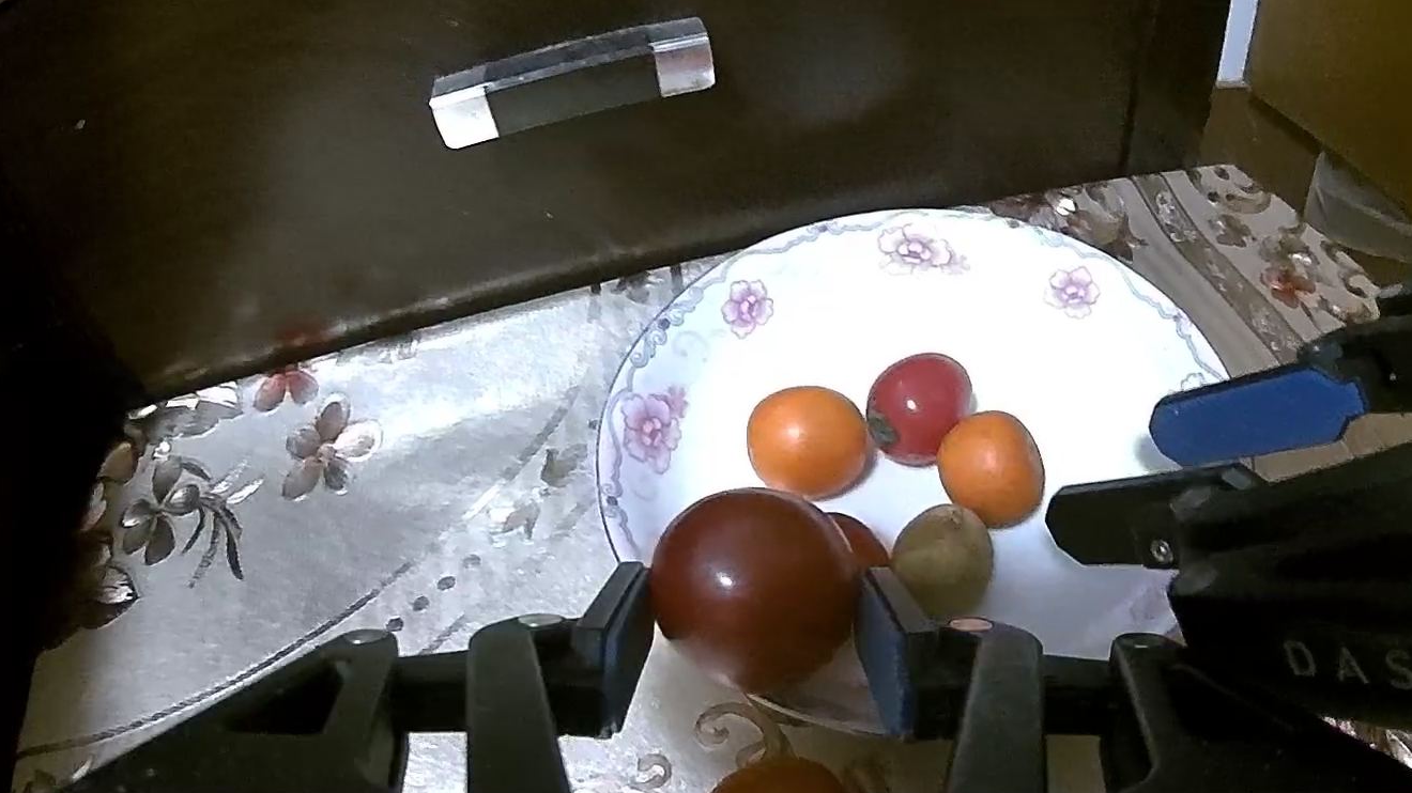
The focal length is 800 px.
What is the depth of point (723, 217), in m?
0.296
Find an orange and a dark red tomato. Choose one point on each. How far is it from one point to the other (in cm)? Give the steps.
Orange: pixel (988, 460), depth ≈ 19.6 cm
Dark red tomato: pixel (917, 397), depth ≈ 21.5 cm
Difference in the image plane ≈ 2.2 cm
Depth difference = 21.5 − 19.6 = 1.9 cm
Distance = √(difference in the image plane² + depth difference²) = √(2.2² + 1.9²) = 2.9 cm
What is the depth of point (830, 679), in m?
0.171
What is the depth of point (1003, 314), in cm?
25.7
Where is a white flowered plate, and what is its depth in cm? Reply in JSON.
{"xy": [1059, 335], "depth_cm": 24.7}
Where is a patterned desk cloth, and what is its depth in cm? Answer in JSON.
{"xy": [412, 484], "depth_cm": 24.9}
